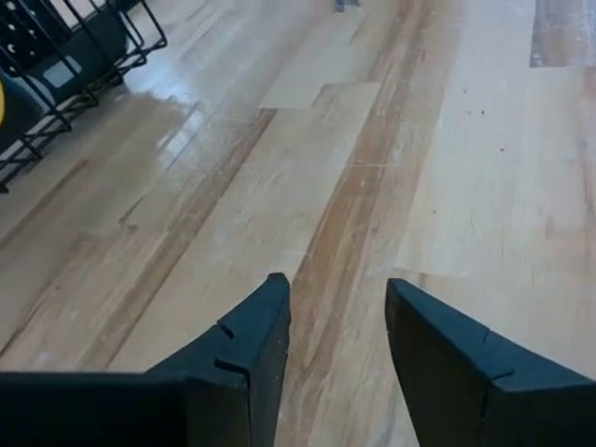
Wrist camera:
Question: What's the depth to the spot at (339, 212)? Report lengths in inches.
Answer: Around 8.4 in

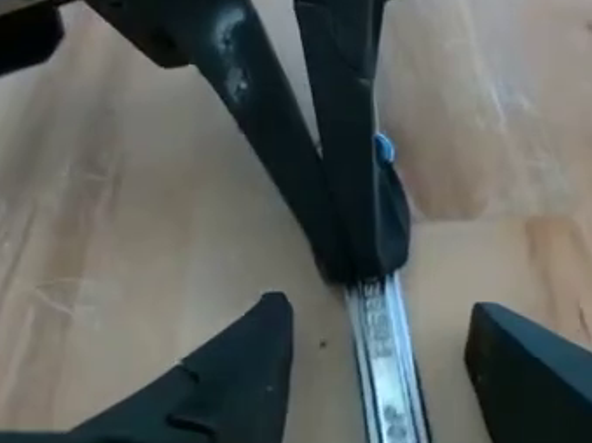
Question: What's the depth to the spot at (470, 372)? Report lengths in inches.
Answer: Around 3.9 in

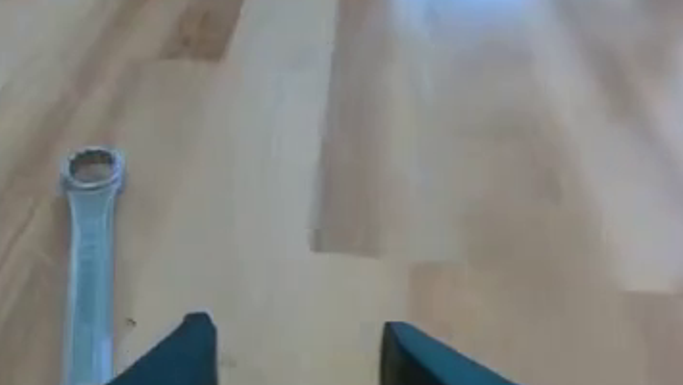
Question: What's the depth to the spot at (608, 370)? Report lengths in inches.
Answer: Around 6.8 in

